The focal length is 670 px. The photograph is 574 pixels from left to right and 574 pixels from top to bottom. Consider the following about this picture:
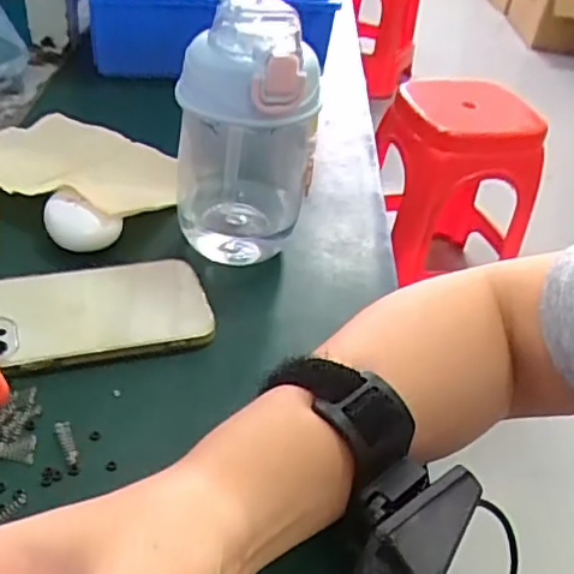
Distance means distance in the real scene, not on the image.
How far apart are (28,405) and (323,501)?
0.161 meters

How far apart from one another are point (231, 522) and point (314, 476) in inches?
1.95

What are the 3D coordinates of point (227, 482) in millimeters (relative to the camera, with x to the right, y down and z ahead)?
(-19, 61, 206)

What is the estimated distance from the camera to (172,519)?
18.1cm

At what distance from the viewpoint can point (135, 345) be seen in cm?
35.5

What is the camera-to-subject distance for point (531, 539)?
1151 mm

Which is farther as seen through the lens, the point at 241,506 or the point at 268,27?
the point at 268,27

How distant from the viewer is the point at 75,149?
1.655 ft

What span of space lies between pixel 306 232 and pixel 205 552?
12.42 inches

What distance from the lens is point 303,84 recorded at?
1.185 ft

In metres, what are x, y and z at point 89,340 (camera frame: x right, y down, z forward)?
(-0.107, 0.029, 0.353)

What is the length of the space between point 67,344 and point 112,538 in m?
0.193

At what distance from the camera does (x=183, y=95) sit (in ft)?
1.201

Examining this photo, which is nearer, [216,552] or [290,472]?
[216,552]

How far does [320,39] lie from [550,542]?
3.003ft

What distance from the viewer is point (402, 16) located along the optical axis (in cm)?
249.0

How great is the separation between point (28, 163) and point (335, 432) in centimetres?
33.1

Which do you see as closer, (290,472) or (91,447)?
(290,472)

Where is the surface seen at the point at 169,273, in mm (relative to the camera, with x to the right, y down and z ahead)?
(-70, -8, 399)

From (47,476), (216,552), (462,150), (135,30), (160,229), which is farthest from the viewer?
(462,150)

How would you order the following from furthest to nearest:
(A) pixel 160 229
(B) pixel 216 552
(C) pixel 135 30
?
(C) pixel 135 30
(A) pixel 160 229
(B) pixel 216 552

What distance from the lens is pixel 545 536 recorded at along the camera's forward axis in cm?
114.8

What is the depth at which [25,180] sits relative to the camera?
44.7cm
